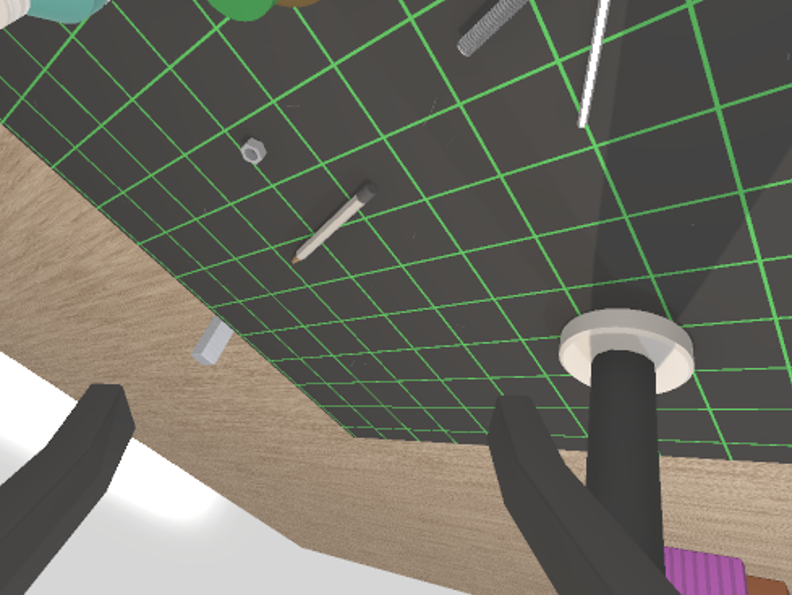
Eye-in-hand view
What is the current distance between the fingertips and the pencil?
27.1 centimetres
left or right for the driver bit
Right
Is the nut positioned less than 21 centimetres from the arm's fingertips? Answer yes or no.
No
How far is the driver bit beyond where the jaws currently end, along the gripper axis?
17.4 centimetres
